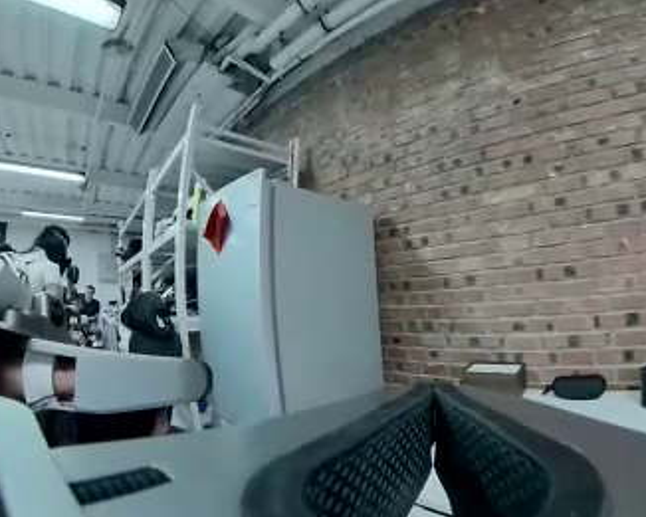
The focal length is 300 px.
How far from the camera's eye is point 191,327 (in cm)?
129.7

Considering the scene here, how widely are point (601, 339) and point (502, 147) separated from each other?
76.3 cm

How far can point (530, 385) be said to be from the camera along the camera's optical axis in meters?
0.814

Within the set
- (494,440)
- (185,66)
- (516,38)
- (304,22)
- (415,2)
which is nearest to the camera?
(494,440)

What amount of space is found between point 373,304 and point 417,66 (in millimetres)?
1118

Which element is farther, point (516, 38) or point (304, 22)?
point (304, 22)

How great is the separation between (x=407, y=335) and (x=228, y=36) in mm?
2242

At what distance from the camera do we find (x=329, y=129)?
164.2cm

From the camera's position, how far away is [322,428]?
0.083 metres

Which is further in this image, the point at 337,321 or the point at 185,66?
the point at 185,66

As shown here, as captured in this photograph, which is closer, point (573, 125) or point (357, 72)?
point (573, 125)

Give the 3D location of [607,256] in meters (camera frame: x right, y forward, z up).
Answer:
(0.842, 0.631, -0.008)

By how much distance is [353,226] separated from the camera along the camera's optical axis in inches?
46.77

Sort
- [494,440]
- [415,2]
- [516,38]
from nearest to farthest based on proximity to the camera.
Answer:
[494,440], [516,38], [415,2]

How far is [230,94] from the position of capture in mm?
2095

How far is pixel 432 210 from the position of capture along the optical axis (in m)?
1.125

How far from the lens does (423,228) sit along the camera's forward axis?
1.160 meters

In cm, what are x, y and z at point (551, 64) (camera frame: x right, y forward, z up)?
(77.7, 73.7, 72.9)

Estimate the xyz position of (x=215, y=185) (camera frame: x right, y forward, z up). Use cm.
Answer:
(-69.1, 193.2, 44.4)

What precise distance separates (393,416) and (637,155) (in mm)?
1079

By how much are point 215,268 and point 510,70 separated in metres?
1.344

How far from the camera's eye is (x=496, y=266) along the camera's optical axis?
92.1 cm

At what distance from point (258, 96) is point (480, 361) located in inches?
84.76
